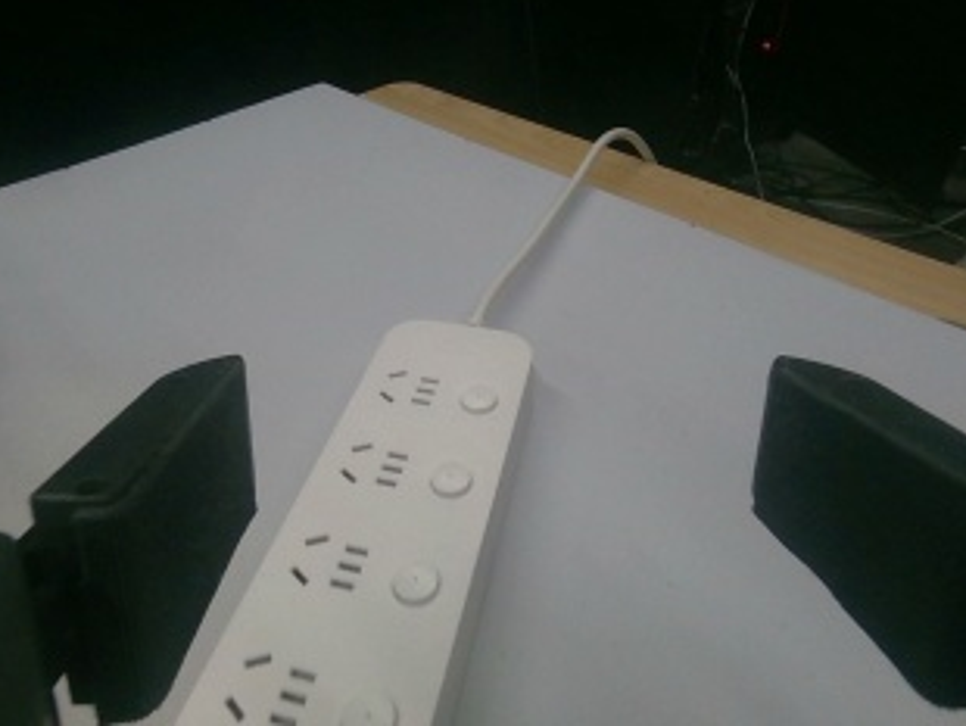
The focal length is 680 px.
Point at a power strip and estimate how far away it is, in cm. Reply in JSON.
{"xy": [344, 640], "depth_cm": 19.7}
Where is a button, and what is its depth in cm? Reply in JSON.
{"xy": [419, 577], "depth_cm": 21.0}
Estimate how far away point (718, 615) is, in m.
0.23
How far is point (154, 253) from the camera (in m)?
0.43
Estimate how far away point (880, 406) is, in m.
0.08
